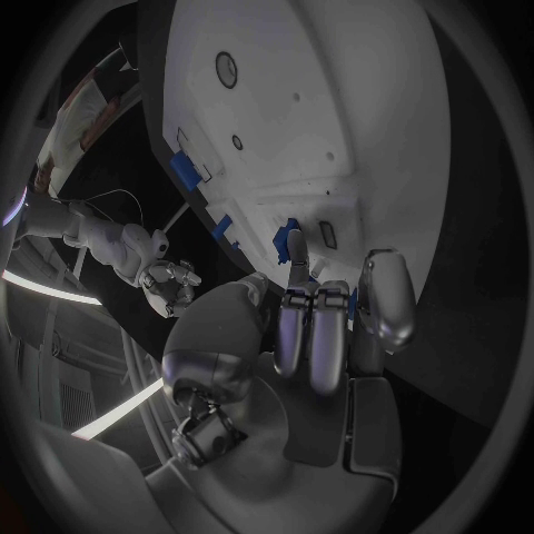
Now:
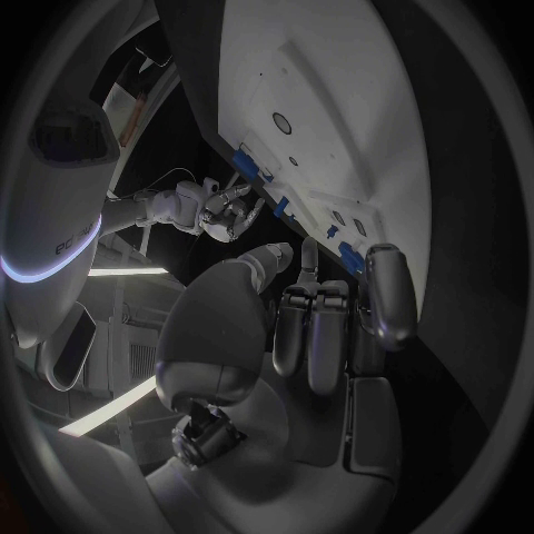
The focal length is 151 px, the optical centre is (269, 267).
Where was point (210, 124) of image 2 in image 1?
[158, 128]
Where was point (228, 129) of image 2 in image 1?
[171, 126]
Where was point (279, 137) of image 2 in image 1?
[221, 102]
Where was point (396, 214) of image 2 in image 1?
[392, 195]
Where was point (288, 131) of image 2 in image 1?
[233, 82]
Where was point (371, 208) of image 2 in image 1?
[349, 197]
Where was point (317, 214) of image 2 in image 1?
[265, 233]
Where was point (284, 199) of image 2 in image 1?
[226, 218]
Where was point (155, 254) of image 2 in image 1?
[88, 279]
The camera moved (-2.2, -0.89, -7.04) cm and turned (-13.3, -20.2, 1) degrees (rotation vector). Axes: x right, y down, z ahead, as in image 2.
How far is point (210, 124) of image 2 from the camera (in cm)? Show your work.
In image 1: (158, 128)
Lens distortion: too large to triangulate
Depth by eye ≈ 32.9 cm
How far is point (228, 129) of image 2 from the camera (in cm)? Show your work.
In image 1: (171, 126)
Lens distortion: too large to triangulate
Depth by eye ≈ 24.5 cm
